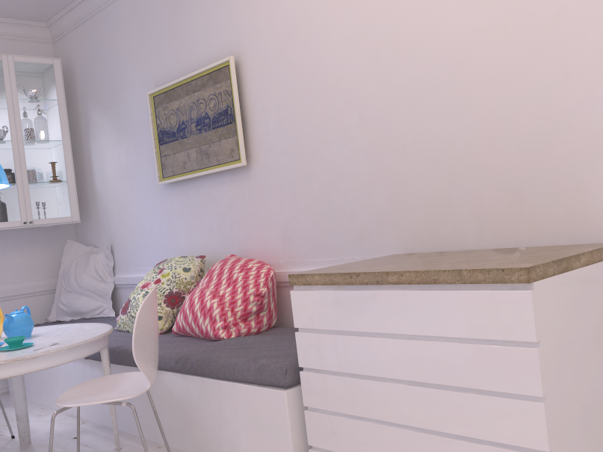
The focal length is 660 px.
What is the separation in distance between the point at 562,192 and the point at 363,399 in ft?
3.51

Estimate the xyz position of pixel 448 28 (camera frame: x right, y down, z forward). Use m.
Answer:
(0.62, -0.83, 2.77)

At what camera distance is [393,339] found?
2.23m

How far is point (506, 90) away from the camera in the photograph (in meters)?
2.59

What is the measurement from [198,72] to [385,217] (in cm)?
163

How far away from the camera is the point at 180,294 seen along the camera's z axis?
13.1 ft

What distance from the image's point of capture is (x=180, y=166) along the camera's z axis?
4.28 metres

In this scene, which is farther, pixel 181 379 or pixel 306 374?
pixel 181 379

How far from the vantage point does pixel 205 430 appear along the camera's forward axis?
3069 mm

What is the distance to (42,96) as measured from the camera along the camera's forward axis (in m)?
5.19

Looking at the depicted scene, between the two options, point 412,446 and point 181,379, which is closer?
point 412,446

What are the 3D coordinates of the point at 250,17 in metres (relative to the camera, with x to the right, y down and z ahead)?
(-0.28, -1.17, 3.72)

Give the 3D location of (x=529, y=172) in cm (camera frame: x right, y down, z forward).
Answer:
(89, -21, 256)

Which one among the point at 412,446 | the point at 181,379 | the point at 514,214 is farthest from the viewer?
the point at 181,379

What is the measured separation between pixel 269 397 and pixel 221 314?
79cm

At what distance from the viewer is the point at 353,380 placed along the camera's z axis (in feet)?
7.85

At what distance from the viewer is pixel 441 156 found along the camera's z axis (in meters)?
2.85

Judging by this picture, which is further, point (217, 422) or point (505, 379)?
point (217, 422)

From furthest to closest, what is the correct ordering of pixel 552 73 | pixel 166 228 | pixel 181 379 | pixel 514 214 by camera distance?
pixel 166 228 → pixel 181 379 → pixel 514 214 → pixel 552 73

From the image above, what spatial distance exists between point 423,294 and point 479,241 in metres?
0.74

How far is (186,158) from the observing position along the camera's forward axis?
13.8 ft

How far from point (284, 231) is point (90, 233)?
2442 mm

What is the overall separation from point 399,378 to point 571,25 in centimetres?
141
